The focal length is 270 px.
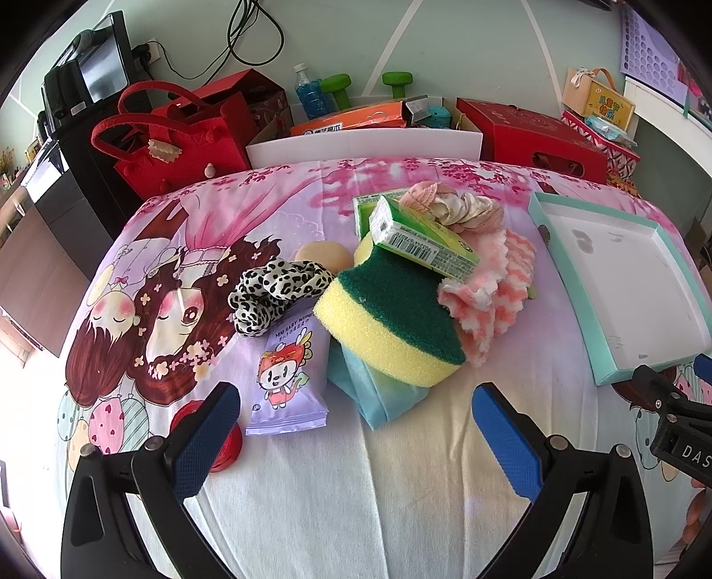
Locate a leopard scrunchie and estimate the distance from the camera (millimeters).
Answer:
[276,285], 168 millimeters

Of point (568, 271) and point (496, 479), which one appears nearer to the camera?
point (496, 479)

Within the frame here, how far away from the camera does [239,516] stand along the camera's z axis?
0.130 m

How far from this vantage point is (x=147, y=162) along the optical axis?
36.4 cm

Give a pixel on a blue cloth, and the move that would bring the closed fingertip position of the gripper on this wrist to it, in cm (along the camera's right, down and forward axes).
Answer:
(378, 397), offset (1.4, 1.6, 1.8)

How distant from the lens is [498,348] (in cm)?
18.4

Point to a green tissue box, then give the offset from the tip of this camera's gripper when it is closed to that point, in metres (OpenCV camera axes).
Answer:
(423, 241), offset (0.038, -0.071, 0.015)

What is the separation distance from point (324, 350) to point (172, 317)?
0.589ft

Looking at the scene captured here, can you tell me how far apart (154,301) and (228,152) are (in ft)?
0.975

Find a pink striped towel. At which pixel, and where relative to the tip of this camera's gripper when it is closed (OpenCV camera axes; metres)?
(494, 285), offset (0.087, -0.048, 0.024)

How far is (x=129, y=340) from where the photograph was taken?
8.50 inches

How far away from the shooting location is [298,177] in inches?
14.11

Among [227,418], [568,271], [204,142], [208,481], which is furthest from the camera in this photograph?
[204,142]

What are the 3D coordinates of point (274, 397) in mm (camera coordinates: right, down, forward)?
(-47, 53, 148)

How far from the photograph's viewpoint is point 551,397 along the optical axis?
15.6 centimetres

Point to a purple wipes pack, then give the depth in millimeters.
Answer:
(289, 370), 150 millimeters

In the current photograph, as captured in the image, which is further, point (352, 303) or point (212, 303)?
point (212, 303)

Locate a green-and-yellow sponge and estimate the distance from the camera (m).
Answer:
(392,325), 0.118 m

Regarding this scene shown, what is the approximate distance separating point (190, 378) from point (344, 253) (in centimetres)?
17.3

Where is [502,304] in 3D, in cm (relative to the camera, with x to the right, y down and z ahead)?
(10.5, -0.1, 17.5)

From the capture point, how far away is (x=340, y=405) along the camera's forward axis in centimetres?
17.3

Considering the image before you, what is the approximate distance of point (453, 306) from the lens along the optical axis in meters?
0.148

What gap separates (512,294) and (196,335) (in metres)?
0.262
